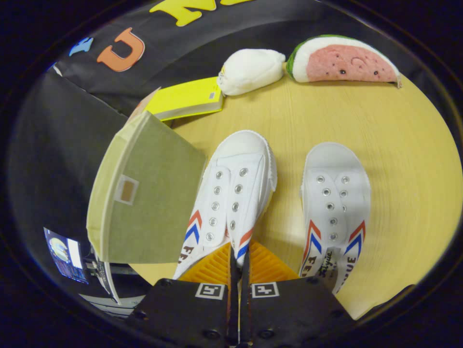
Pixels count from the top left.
How much farther the yellow book @ x=187, y=99 is than the olive fabric storage box @ x=144, y=198 from the camera: 0.17m.
The distance from the camera to the white plush toy @ x=249, y=71 is 0.26m.
Along the camera's viewing axis, the spot at x=301, y=239 is 0.19m out.
